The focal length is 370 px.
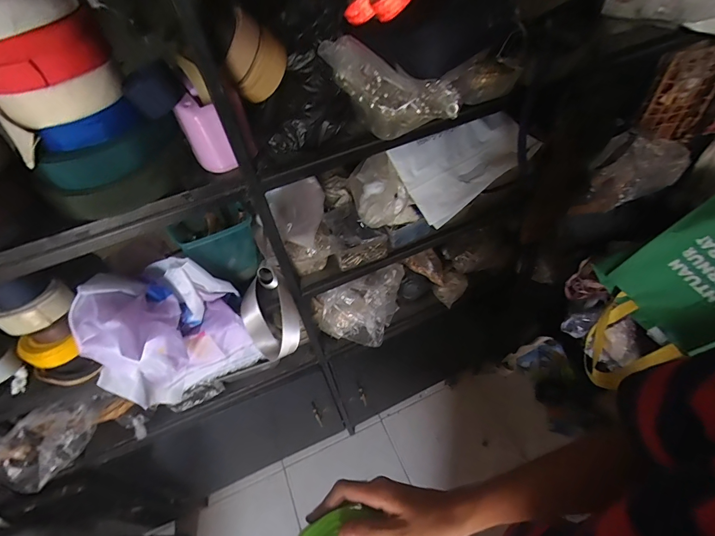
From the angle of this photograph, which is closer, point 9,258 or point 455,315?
point 9,258

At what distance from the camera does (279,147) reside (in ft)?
1.564

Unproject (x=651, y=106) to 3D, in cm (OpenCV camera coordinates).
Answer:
(62.2, -34.2, 77.9)

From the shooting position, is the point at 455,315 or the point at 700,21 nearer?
the point at 700,21

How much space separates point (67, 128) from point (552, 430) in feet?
5.173

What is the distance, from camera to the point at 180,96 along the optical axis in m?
0.465

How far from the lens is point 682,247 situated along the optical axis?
91.0 centimetres

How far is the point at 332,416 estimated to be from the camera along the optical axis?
4.412ft

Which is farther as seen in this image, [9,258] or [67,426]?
[67,426]

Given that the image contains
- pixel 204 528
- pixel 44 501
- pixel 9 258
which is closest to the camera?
pixel 9 258

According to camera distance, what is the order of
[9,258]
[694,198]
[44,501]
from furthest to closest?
[694,198] > [44,501] > [9,258]

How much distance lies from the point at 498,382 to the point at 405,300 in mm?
773

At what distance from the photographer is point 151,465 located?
124.0 cm

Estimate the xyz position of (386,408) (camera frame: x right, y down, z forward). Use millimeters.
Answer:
(113, 547, 1434)

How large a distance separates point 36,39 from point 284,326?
1.661 feet

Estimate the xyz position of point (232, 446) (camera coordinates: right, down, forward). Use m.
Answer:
(-0.461, 0.659, 1.361)

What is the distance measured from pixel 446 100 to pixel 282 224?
1.082ft

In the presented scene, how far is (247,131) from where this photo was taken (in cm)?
50.1

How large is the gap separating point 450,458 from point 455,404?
0.622 ft

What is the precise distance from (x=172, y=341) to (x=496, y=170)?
64.6 cm

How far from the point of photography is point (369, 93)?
477mm

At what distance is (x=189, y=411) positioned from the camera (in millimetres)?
846

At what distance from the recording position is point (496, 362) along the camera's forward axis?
58.38 inches
